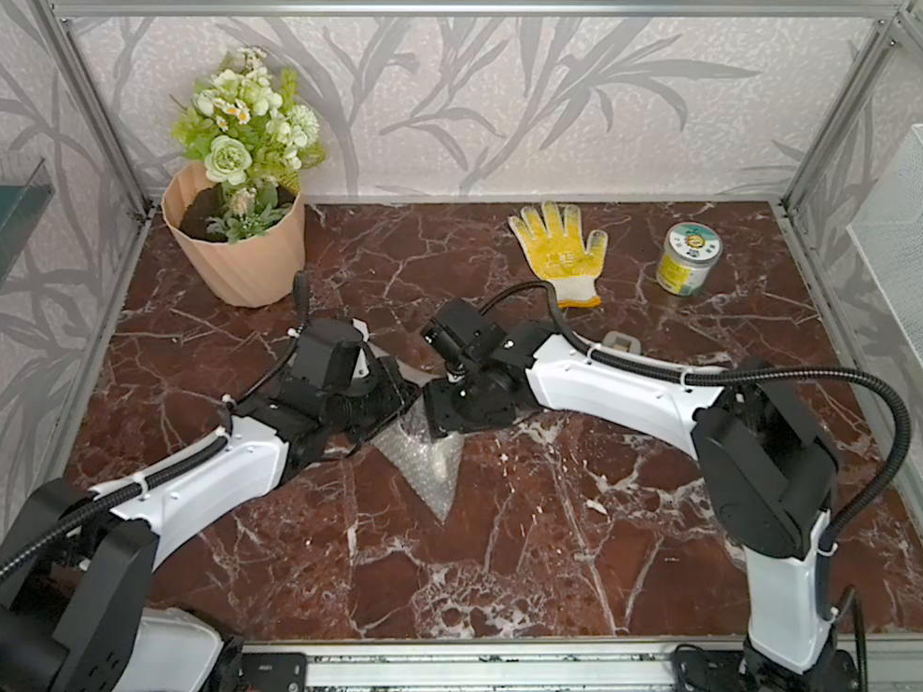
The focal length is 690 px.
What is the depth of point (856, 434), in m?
0.95
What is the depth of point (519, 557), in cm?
84.6
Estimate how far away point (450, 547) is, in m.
0.85
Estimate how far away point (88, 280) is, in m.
1.12
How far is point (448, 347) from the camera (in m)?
0.74
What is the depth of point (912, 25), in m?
0.94
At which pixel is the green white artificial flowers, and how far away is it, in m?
(245, 121), 0.917 m
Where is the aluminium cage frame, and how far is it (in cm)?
(68, 6), 94.9 cm
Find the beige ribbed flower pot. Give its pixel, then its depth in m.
(260, 272), 0.983 m
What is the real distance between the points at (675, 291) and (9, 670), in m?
0.95
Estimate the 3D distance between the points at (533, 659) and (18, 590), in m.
0.57
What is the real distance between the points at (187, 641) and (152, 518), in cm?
20.1
